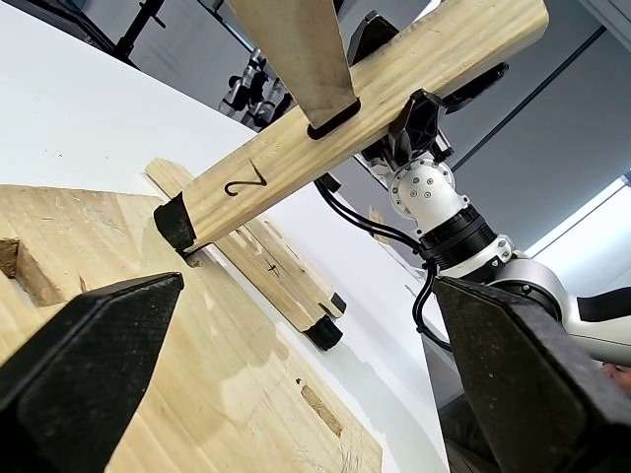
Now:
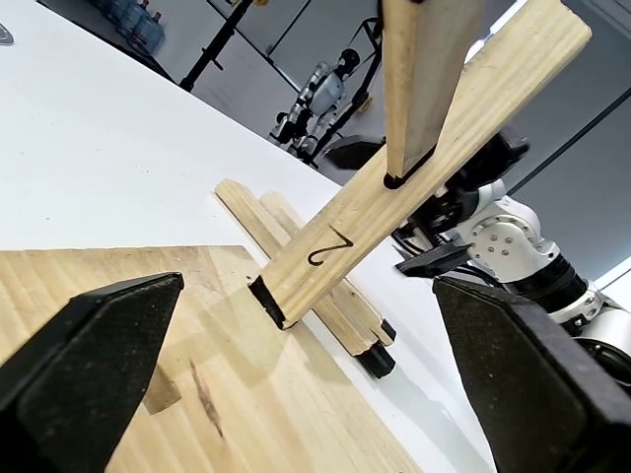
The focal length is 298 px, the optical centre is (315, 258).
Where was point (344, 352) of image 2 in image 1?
[289, 325]
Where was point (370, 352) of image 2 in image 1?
[316, 327]
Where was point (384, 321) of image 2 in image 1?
[334, 295]
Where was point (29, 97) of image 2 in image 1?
out of view
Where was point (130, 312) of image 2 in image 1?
on the gripper
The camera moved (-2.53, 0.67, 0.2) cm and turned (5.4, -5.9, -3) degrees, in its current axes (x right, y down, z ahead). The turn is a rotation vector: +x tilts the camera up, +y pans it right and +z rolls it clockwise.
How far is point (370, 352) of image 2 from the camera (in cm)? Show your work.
Match in image 1: (316, 327)
Lens distortion: small
Corrected for the turn = (316, 327) rotated by (-5.4, 5.9, 3) degrees = (343, 359)
Disparity in x = 343 − 370 = -27 px
Pixels from centre = 343 − 315 = 28 px
Depth = (focal length × move right − pixels from centre × move ahead) ÷ disparity = (298 × (-2.53) − 28 × 0.2) ÷ (-27) = (-753.94 − 5.6) ÷ (-27) = -759.54 ÷ (-27) = 28.1 cm
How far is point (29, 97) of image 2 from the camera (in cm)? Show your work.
Match in image 1: out of view, so can't triangulate
Estimated depth ≈ 20.5 cm
